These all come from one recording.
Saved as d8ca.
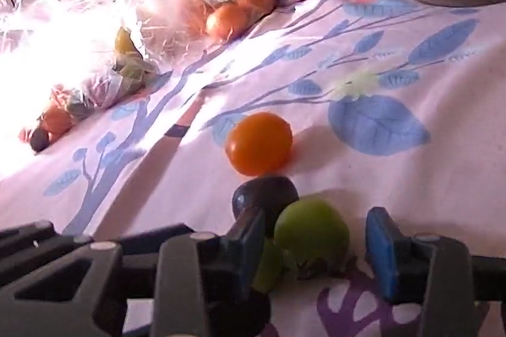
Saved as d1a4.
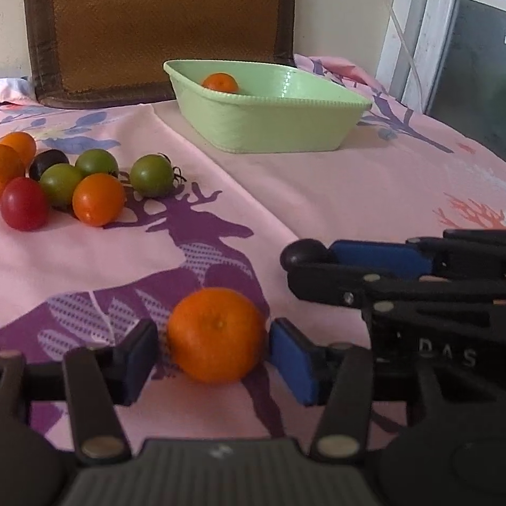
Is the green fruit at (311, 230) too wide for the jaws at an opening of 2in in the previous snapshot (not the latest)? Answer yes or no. no
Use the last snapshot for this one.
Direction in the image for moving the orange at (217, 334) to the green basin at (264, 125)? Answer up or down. up
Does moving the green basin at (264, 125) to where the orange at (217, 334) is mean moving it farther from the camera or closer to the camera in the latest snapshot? closer
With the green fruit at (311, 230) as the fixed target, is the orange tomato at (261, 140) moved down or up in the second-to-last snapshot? down
